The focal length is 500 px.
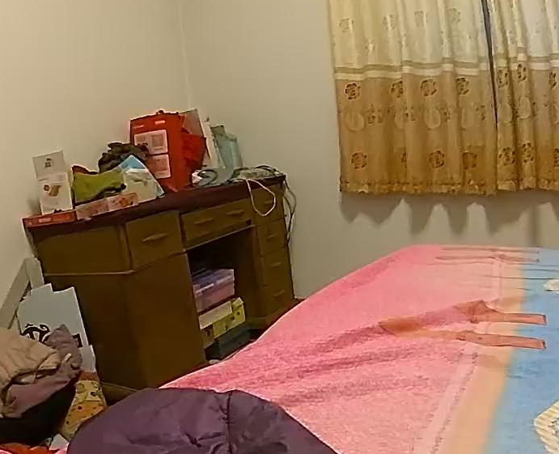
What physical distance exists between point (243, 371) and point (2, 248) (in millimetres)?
1480

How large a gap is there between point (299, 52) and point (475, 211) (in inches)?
44.58

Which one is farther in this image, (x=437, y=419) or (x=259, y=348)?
(x=259, y=348)

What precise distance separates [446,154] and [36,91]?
1740 millimetres

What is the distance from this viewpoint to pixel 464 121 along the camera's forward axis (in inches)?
79.58

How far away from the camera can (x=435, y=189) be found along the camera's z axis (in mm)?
2123

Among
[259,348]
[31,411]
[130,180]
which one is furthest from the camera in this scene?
[130,180]

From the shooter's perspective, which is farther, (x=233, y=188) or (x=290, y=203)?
(x=290, y=203)

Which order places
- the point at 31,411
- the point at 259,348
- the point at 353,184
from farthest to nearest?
the point at 353,184
the point at 31,411
the point at 259,348

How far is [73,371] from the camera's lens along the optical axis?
154.9cm

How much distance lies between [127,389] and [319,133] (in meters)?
1.465

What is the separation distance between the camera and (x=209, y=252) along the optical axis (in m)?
2.206

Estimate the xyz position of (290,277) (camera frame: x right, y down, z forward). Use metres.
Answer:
(0.057, 0.256, 2.513)

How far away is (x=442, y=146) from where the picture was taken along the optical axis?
2085mm

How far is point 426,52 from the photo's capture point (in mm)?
2064

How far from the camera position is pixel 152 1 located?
2.499 m

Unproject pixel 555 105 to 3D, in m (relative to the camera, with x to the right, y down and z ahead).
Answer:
(1.124, -0.568, 1.833)

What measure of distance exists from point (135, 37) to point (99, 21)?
0.815ft

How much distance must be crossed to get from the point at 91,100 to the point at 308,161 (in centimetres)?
107.1

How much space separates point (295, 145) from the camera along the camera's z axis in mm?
2470

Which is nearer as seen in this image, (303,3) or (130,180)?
(130,180)

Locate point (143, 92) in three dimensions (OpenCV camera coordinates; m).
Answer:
(-0.675, -0.705, 2.424)

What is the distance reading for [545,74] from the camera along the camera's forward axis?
1834 millimetres
